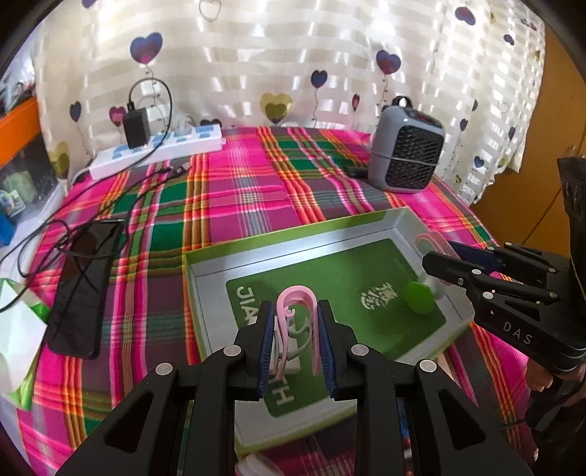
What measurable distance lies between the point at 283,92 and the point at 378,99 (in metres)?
0.24

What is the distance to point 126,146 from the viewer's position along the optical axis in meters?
0.30

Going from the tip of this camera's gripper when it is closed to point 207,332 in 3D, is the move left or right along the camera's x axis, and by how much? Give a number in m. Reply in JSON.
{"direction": "left", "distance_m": 0.064}

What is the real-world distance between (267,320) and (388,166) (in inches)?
10.51

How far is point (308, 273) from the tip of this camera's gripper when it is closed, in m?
0.07

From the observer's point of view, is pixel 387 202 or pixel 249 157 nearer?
pixel 387 202

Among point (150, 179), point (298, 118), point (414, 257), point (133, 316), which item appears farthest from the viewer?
point (298, 118)

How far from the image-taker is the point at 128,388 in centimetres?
11.2

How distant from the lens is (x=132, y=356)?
0.13m

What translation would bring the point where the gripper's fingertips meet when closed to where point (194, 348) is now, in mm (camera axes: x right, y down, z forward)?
(-73, 40, 16)

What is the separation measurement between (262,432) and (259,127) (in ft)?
1.62

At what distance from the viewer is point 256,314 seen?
0.561 ft

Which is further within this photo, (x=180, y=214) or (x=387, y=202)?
(x=387, y=202)

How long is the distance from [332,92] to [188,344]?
0.51 metres

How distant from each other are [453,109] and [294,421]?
0.78 meters

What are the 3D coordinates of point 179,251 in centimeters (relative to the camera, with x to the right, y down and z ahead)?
(-10.9, 0.2, 20.0)

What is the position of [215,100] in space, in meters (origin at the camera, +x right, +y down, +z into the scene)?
(-0.150, -0.290, 0.353)

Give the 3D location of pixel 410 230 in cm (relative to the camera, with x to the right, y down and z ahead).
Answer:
(13.8, -2.2, 24.0)

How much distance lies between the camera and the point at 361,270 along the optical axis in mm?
211

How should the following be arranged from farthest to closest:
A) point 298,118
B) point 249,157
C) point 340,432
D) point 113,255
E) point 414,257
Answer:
point 298,118, point 249,157, point 414,257, point 113,255, point 340,432

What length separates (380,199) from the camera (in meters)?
0.30

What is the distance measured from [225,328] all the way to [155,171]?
275 mm

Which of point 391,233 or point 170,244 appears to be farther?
point 391,233

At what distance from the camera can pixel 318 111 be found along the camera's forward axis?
435 millimetres

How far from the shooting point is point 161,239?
0.674ft

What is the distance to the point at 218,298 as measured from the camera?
0.573 feet

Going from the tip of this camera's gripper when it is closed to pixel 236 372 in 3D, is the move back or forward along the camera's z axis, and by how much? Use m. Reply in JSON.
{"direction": "back", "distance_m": 0.062}
